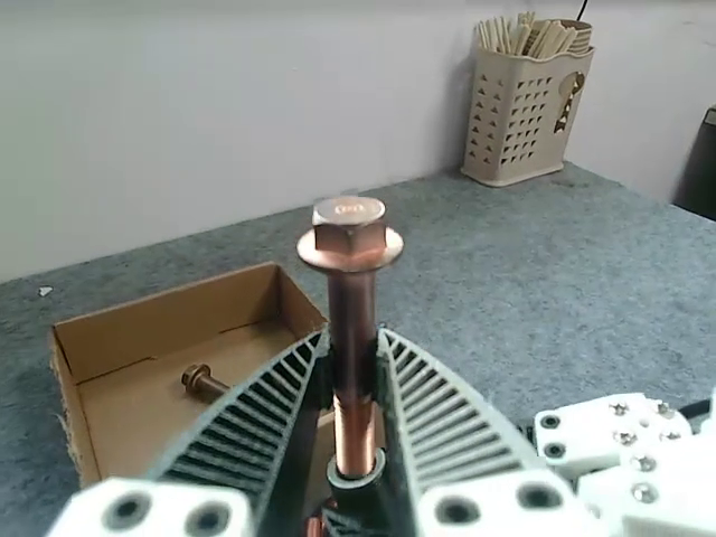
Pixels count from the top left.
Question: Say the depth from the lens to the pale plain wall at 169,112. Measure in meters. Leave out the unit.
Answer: 0.440

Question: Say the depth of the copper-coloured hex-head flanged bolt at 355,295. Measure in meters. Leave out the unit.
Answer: 0.108

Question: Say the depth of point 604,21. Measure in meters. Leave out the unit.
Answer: 0.700

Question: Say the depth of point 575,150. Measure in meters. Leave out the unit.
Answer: 0.815

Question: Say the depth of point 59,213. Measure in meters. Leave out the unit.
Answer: 0.428

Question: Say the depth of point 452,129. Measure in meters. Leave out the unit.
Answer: 0.655

